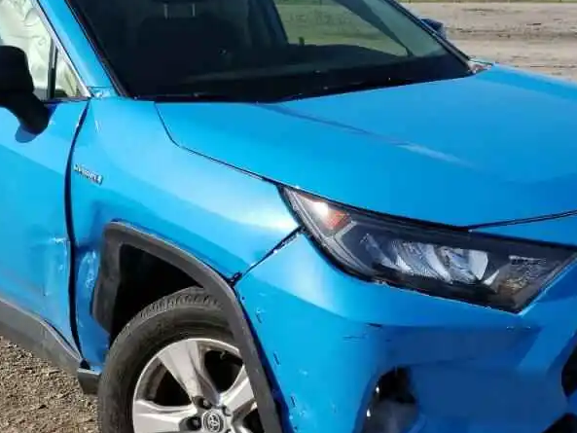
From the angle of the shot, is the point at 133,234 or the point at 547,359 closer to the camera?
the point at 547,359

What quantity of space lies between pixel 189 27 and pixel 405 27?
106 cm

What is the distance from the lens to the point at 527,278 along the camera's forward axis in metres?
2.43

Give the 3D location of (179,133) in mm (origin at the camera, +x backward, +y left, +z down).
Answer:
(-2938, 313, -238)

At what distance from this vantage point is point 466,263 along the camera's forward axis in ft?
8.00

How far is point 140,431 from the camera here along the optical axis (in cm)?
310

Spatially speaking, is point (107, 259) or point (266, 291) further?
point (107, 259)

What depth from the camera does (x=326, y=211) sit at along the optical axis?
8.25ft

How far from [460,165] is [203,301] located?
31.3 inches

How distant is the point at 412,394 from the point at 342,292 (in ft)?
0.97

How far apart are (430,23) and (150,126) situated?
2052 mm

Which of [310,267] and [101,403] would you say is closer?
[310,267]

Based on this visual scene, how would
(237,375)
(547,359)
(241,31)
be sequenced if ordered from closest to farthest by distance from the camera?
(547,359), (237,375), (241,31)

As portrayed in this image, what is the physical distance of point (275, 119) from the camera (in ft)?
9.76

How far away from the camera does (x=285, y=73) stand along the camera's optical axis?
3526 millimetres

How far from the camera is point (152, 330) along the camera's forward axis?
296cm

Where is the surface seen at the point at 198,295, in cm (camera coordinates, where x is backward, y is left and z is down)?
(-285, 25, 22)

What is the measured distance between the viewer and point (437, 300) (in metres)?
2.40

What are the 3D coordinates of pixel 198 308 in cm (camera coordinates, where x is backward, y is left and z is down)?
(-282, 25, 26)

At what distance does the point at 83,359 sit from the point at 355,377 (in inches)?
50.5

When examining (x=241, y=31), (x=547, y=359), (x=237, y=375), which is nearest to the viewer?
(x=547, y=359)

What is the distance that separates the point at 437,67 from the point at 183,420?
1723 mm

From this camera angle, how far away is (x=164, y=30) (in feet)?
11.8
